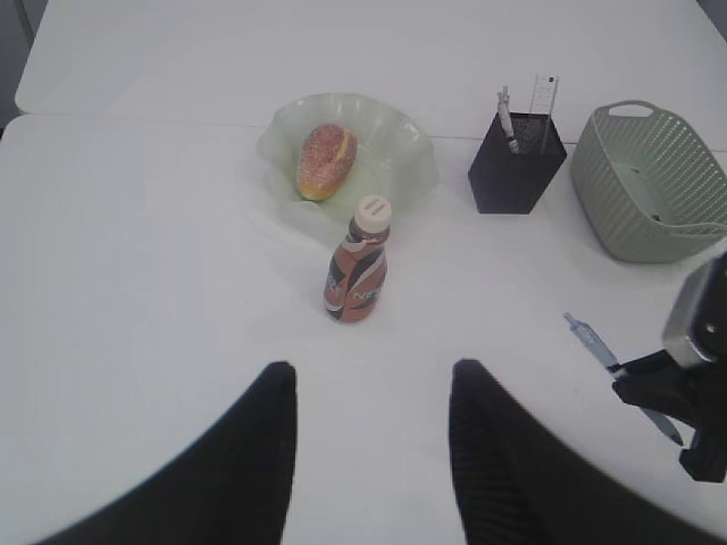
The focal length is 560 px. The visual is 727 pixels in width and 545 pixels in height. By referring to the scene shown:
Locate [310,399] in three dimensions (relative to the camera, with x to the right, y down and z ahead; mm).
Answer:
(-52, 141, 545)

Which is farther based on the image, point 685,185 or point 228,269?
point 685,185

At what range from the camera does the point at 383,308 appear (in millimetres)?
616

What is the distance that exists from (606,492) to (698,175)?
31.31 inches

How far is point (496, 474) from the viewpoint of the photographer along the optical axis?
0.086m

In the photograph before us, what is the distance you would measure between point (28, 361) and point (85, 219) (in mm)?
169

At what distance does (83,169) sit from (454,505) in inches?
21.51

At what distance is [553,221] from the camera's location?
2.405 feet

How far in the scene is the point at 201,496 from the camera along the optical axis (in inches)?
2.79

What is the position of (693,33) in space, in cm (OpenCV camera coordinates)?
(62.2, -41.8, 106.5)

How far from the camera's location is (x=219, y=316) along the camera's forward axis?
1.903ft

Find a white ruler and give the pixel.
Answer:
[549,97]

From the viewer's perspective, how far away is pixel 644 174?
81.2cm

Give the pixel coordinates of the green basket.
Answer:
[649, 183]

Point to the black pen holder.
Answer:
(518, 175)

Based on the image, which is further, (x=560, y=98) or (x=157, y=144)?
(x=560, y=98)

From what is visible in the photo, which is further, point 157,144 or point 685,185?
point 685,185

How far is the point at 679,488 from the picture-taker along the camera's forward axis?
55.3 centimetres

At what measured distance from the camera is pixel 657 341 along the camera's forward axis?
2.130ft

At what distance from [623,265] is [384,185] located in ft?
1.039
